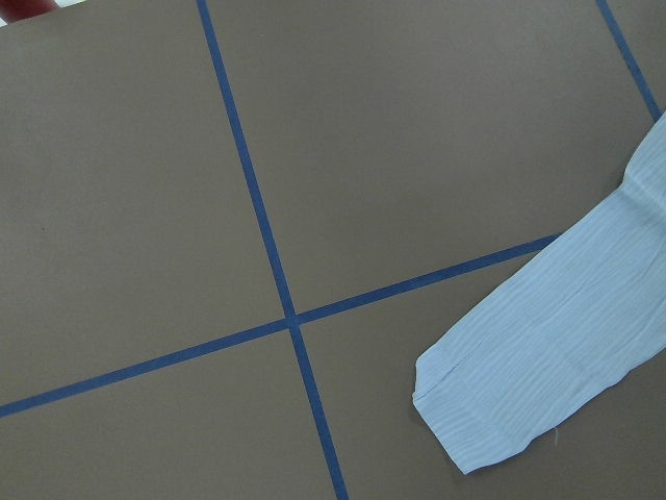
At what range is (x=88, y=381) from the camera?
442 millimetres

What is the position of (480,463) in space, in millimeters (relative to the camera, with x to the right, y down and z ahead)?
(125, 178, 410)

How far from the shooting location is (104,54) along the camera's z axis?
1.674ft

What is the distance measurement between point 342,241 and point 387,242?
42mm

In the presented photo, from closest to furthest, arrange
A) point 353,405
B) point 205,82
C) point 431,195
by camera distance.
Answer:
point 353,405
point 431,195
point 205,82

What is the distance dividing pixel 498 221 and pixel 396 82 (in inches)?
6.80

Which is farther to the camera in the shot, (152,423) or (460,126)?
(460,126)

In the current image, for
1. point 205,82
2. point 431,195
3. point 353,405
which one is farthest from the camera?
point 205,82

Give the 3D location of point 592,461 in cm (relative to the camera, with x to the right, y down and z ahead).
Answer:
(22.2, 17.9, 41.2)

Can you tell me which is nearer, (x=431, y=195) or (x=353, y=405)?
(x=353, y=405)

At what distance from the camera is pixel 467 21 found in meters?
0.502

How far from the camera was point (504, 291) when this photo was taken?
442 millimetres

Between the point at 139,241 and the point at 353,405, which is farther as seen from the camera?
the point at 139,241

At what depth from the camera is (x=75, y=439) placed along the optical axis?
432mm

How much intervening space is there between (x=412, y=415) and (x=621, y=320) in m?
0.206

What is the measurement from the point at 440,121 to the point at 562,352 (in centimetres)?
24.5

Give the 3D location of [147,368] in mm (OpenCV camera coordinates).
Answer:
(-170, 105, 443)

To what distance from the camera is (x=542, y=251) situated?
1.475ft

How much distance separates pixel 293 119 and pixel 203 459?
13.01 inches

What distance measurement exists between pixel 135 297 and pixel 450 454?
12.50 inches

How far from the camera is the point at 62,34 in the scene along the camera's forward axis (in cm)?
51.7

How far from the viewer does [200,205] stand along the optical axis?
1.549ft

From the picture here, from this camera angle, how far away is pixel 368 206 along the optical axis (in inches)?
18.33
